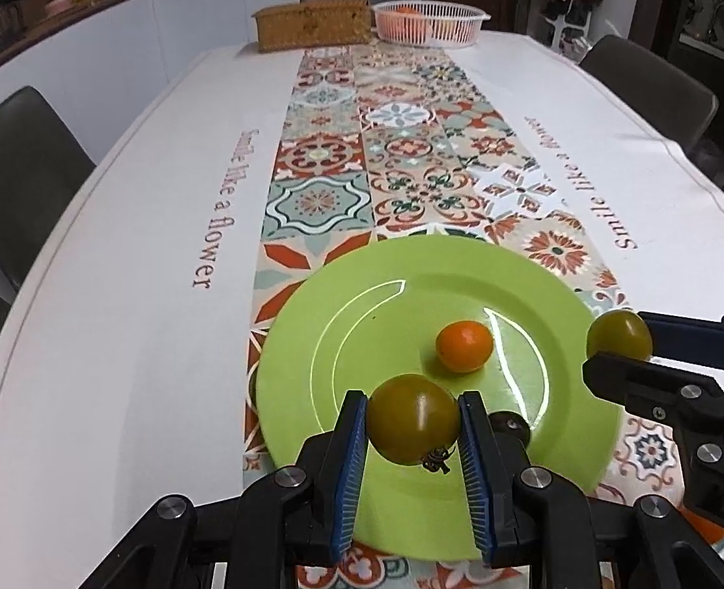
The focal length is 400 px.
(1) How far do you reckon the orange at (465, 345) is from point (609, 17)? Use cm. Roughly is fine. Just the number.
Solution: 210
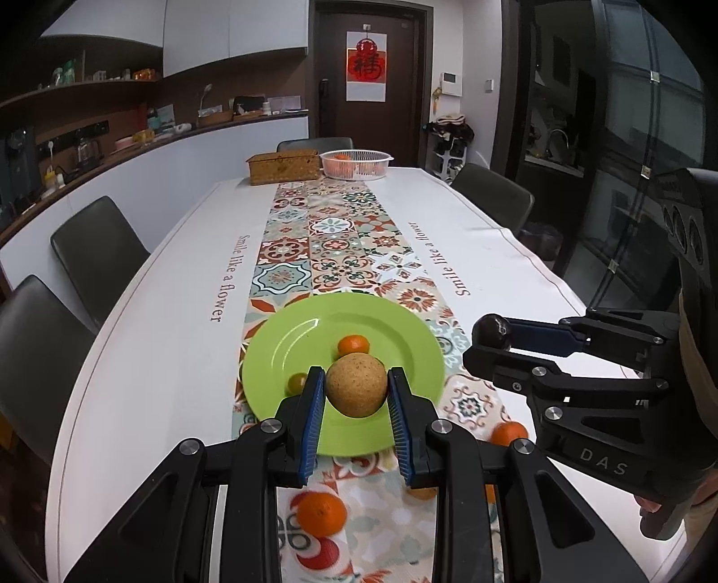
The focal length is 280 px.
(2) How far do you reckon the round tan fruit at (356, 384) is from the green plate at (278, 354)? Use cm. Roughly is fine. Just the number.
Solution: 22
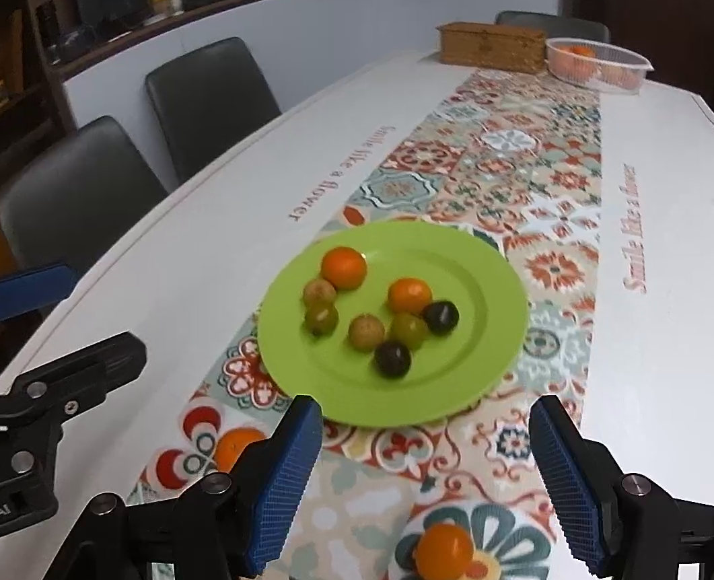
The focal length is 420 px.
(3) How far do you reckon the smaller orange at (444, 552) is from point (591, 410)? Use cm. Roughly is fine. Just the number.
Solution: 15
